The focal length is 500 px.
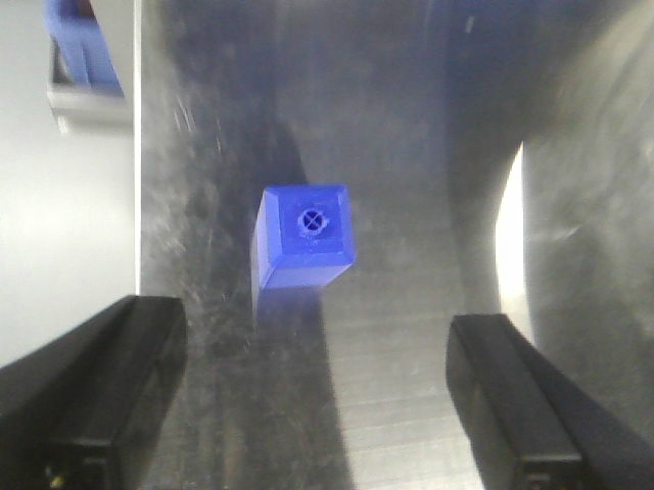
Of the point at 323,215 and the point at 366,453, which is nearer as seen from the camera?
the point at 323,215

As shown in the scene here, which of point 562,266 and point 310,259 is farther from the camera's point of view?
point 562,266

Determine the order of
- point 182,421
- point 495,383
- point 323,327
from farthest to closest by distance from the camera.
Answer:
point 323,327
point 182,421
point 495,383

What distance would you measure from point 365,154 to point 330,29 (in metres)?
0.105

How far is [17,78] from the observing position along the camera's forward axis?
1039 mm

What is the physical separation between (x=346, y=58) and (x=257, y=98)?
0.077 meters

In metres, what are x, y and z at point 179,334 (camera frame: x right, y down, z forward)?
(-0.030, 0.025, 0.111)

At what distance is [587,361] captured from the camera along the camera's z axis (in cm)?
34.0

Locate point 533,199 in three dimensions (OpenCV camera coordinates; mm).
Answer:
(160, -17, 369)

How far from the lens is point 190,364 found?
0.299m

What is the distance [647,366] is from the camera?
1.144 feet

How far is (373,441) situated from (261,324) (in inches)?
3.78

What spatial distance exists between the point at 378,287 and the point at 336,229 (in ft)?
0.272

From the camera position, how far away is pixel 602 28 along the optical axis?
440mm

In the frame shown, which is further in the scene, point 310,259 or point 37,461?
point 310,259

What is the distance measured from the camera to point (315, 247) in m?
0.256

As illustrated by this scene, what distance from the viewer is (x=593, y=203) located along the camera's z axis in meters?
0.379

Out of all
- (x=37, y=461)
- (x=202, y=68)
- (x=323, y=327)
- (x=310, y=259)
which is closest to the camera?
(x=37, y=461)

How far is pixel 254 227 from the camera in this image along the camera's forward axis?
0.329 metres

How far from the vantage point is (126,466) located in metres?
0.082

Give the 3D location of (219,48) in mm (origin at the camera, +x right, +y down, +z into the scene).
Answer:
(-67, -124, 360)

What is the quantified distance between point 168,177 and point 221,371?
0.419 ft
